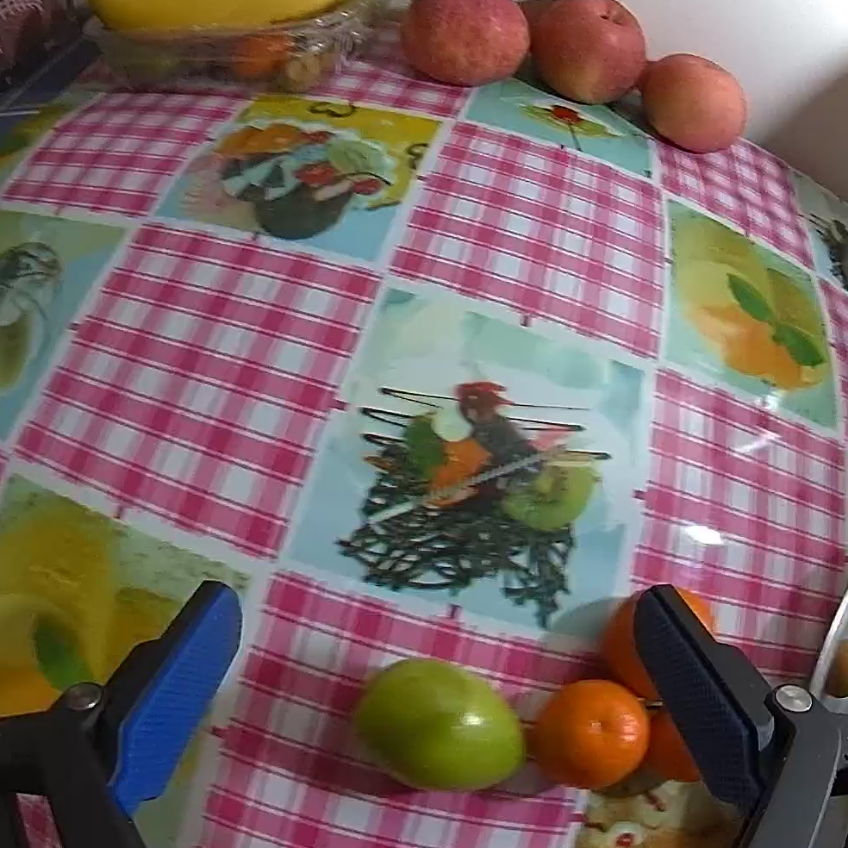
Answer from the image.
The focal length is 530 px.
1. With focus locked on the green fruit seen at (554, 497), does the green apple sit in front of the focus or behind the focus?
in front of the focus
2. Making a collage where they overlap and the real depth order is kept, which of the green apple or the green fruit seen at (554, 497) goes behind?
the green fruit
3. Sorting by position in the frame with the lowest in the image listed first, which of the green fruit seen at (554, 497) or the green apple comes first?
the green apple
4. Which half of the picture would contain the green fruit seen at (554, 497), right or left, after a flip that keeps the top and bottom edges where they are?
left
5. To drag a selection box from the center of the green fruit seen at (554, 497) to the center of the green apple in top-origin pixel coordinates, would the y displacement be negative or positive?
positive
